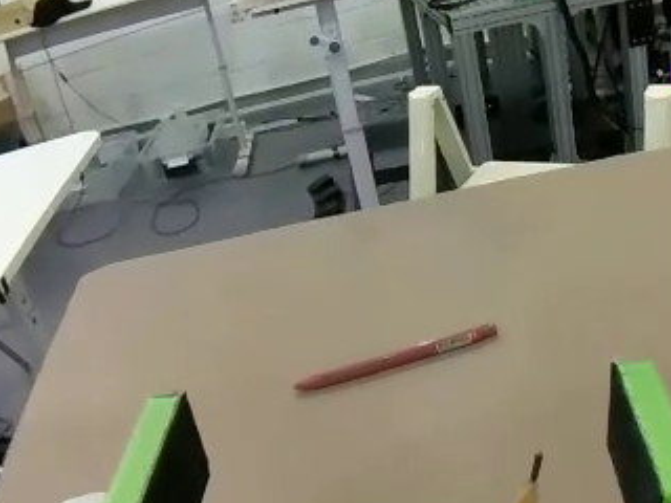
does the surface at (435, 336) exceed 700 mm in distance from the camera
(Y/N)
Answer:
N.
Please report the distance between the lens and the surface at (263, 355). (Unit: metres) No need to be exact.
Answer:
Around 0.55 m.
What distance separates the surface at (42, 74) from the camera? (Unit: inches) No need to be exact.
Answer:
Around 156 in.
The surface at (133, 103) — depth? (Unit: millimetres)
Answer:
Around 4090 mm.
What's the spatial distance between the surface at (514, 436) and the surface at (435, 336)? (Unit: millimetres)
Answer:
Around 120 mm.
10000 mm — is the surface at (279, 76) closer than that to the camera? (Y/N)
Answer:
Y.
